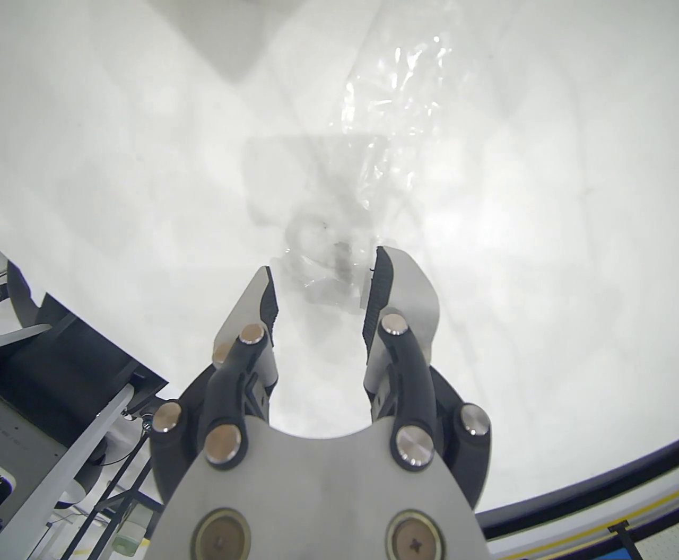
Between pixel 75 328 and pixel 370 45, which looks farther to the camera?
pixel 75 328

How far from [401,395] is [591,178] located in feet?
0.419

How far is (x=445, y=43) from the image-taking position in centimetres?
8.9

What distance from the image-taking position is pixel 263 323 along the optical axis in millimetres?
90

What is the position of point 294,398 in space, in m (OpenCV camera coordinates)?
(-0.029, 0.096, 0.188)

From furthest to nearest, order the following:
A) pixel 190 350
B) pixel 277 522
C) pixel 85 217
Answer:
1. pixel 190 350
2. pixel 85 217
3. pixel 277 522

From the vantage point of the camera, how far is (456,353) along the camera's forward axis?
0.502ft

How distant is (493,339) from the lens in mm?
146

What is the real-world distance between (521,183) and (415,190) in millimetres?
47

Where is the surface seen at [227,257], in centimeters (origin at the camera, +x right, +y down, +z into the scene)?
(-5.8, -0.7, 14.0)

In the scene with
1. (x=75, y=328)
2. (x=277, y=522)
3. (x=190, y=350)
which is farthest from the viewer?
(x=75, y=328)

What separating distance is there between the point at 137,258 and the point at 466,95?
0.613ft

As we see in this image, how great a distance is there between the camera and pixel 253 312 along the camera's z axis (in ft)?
0.307

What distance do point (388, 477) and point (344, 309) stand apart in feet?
0.323

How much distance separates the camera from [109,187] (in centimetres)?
12.8

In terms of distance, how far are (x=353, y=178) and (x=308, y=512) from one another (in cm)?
11.3

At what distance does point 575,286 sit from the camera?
126mm

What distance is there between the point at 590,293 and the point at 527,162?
84mm

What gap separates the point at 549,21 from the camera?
81mm

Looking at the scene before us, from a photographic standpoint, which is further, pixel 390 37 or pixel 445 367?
pixel 445 367

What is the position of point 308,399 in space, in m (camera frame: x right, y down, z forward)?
(-0.018, 0.096, 0.186)

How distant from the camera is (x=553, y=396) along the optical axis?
0.529 ft
